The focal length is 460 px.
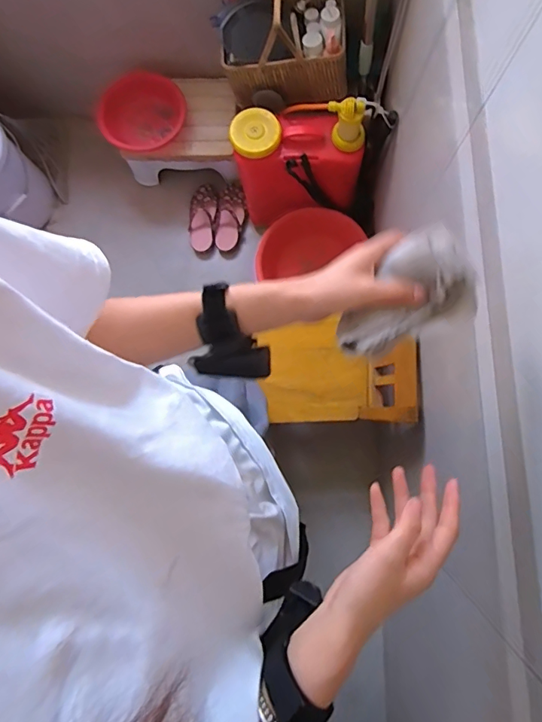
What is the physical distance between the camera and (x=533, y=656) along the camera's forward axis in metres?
0.479

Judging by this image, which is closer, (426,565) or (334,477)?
(426,565)

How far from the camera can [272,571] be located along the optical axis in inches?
18.74

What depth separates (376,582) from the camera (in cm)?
37.3

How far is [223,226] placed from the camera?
1490 millimetres

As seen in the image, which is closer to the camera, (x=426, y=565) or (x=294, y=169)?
(x=426, y=565)

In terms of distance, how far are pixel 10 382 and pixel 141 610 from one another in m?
0.157

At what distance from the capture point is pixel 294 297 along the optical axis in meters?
0.400

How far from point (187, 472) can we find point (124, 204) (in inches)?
55.54

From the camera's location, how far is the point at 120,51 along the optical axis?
1331 mm

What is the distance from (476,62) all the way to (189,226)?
3.581 ft

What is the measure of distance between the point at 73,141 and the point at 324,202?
3.109ft

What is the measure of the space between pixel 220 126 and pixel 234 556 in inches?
51.91

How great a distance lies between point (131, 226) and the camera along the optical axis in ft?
5.039

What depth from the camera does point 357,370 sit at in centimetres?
111.7

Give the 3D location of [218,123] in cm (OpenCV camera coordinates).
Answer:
(-16.4, -74.7, 136.7)

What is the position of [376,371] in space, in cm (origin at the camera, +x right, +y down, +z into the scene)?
(23.4, 1.5, 102.5)

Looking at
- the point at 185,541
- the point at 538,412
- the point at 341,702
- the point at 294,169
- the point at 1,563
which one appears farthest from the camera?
the point at 341,702

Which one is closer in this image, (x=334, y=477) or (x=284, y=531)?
(x=284, y=531)

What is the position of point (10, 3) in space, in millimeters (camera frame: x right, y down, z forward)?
(-710, -976, 1176)

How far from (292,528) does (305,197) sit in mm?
1028

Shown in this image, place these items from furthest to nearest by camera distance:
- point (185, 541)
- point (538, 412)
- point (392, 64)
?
point (392, 64)
point (538, 412)
point (185, 541)

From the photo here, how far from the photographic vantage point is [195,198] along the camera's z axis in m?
1.482
